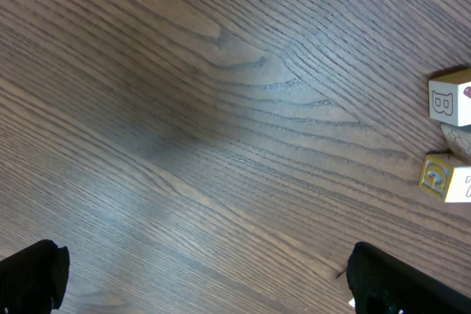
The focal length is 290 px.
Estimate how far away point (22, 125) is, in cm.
24.2
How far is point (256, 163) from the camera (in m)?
0.245
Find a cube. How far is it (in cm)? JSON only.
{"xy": [453, 89], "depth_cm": 19.3}
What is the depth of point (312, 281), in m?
0.289
